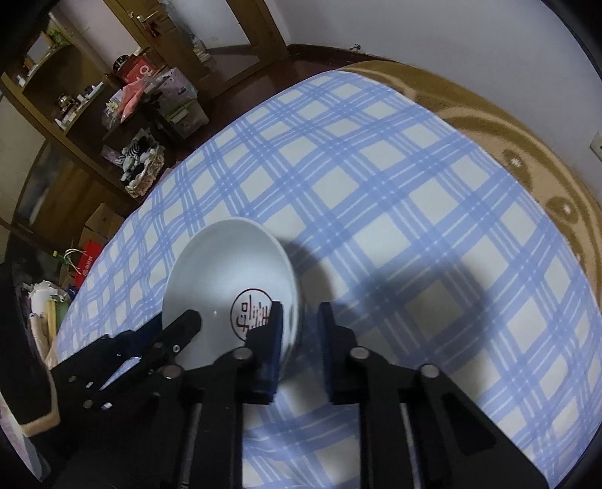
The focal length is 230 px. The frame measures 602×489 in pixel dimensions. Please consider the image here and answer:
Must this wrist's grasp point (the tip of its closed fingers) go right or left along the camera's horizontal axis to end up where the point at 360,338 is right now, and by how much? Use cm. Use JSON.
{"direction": "right", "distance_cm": 3.6}

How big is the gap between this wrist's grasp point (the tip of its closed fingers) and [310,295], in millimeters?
25

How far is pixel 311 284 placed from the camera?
0.155m

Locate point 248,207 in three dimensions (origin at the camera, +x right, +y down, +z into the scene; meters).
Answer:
(-0.047, -0.039, 0.203)

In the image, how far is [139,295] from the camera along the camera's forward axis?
227 mm

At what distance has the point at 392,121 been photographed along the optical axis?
186 millimetres

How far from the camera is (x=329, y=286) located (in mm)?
151

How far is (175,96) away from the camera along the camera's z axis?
944 millimetres

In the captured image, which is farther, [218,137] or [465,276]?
[218,137]

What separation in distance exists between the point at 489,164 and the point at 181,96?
4.660ft

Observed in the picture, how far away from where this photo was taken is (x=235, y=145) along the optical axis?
0.804 ft

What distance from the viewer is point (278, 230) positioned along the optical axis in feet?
0.596

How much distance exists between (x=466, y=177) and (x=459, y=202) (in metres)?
0.029

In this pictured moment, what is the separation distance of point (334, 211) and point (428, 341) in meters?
0.111

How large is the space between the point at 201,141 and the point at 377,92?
1.280 m

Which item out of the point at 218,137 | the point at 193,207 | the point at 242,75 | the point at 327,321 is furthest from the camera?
the point at 242,75

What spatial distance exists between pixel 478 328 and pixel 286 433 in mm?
138

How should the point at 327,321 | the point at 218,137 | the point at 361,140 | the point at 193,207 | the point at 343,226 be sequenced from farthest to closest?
the point at 218,137 > the point at 193,207 > the point at 361,140 > the point at 343,226 > the point at 327,321

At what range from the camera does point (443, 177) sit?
148mm

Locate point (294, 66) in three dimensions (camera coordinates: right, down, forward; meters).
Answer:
(-0.042, -1.359, 1.323)

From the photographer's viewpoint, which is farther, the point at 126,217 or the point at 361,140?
the point at 126,217

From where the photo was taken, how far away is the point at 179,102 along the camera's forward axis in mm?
999

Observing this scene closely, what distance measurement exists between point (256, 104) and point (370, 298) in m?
1.417

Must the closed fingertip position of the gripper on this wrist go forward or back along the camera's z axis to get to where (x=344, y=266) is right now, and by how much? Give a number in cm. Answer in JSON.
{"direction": "forward", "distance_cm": 2.3}

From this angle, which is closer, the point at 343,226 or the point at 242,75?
the point at 343,226

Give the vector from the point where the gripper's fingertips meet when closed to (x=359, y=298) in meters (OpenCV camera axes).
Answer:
(0.037, -0.006, 0.013)

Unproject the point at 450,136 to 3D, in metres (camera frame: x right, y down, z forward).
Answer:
(0.139, -0.105, 0.163)
